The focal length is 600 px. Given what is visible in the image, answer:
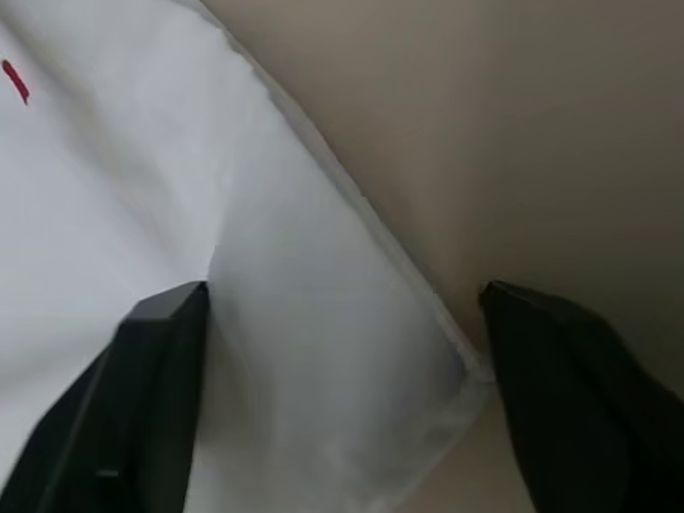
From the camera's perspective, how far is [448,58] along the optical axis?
9.7 cm

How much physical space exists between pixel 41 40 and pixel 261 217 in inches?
2.80

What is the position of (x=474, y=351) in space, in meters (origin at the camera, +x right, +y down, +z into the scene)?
(0.020, 0.015, 0.094)

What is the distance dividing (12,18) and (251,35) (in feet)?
0.206

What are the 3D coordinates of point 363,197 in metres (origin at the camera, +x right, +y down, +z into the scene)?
(0.003, -0.010, 0.101)

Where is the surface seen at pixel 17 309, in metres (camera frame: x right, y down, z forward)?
(-0.075, 0.012, 0.130)

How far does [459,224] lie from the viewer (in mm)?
95

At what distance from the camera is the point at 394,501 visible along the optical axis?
0.093 metres

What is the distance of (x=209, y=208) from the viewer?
0.348 feet

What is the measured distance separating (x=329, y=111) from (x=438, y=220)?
0.088 ft

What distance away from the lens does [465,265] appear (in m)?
0.095

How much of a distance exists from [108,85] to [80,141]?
0.042ft

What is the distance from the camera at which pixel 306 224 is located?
0.097 metres

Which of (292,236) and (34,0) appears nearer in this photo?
(292,236)

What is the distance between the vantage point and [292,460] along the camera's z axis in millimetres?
93

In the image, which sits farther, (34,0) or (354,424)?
(34,0)

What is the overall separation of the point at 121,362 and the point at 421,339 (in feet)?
0.151

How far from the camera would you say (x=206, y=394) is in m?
0.099

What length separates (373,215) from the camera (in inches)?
3.91

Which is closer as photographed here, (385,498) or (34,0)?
(385,498)
